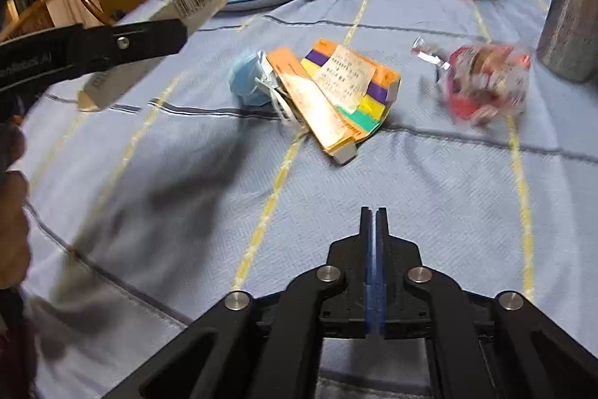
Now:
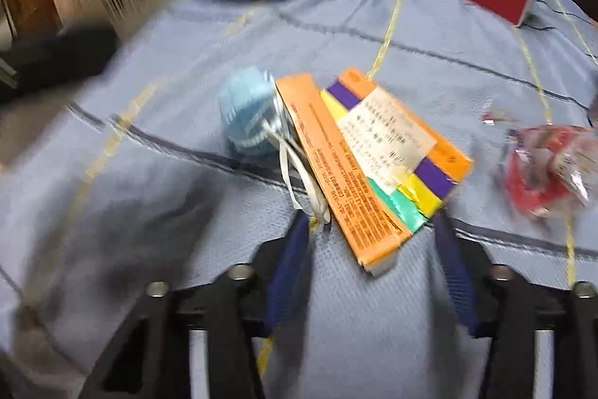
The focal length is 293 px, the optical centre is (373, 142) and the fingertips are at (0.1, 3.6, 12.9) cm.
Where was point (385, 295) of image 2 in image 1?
[349, 176]
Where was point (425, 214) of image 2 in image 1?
[377, 120]
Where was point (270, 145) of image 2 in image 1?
[266, 95]
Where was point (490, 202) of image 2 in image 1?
[436, 114]
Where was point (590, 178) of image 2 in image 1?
[512, 81]
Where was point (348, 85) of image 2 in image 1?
[319, 50]
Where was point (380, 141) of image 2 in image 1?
[343, 80]
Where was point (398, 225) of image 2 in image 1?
[358, 130]
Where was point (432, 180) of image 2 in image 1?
[377, 95]
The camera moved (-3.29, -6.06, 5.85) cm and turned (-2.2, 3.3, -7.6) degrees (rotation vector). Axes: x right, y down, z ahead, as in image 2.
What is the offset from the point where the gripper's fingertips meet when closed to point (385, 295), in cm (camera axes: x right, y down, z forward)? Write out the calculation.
Match in image 1: (349, 176)
Lens distortion: too large to triangulate
Estimated depth: about 12.5 cm
Right of the camera: about 0.6 cm
Down from the camera: about 7.2 cm
Offset = (right, down, depth) - fingertips = (0.6, 7.2, 12.5) - (0.1, 3.6, 12.9) = (0.5, 3.6, -0.4) cm
Between the fingers? no
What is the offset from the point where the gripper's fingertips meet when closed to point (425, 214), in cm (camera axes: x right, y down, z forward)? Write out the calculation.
Match in image 1: (377, 120)
Lens distortion: small
With the camera's turn undone = (377, 120) rotated by (2.2, -3.3, 7.6) degrees = (364, 108)
Parallax in y = 108 - 214 = -106 px
Pixels from centre = 108 - 142 = -34 px
Depth = (focal length * move down - pixels from centre * move ahead) / parallax = (293 * (-6.06) - (-34) * 5.85) / (-106) = (-1775.58 - (-198.9)) / (-106) = -1576.68 / (-106) = 14.9 cm
Right of the camera = (x - centre x) * depth / focal length = (425 - 373) * 14.9 / 293 = 2.6 cm
Down from the camera = (y - centre y) * depth / focal length = (214 - 142) * 14.9 / 293 = 3.7 cm
Offset = (right, down, depth) - fingertips = (2.6, 3.7, 14.9) - (0.1, 3.6, 12.9) = (2.5, 0.1, 2.0) cm
Between the fingers? no
